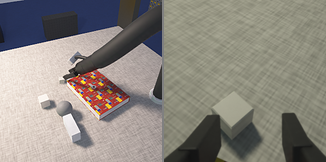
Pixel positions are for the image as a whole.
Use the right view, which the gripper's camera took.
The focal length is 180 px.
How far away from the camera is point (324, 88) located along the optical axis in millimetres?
200

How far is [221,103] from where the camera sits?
0.155 m

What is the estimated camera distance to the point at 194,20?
0.262 meters

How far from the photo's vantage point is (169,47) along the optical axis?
228mm

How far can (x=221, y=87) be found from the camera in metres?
0.196

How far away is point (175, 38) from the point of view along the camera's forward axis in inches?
9.35

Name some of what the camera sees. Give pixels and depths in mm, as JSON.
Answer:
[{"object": "cube", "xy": [233, 114], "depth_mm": 150}]

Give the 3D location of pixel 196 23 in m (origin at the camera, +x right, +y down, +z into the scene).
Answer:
(-0.066, -0.080, 0.259)

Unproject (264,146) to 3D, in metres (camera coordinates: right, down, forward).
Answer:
(0.017, 0.057, 0.160)

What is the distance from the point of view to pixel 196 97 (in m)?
0.187

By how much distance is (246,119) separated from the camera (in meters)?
0.155

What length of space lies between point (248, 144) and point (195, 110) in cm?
5.9

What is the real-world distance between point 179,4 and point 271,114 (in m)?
0.223
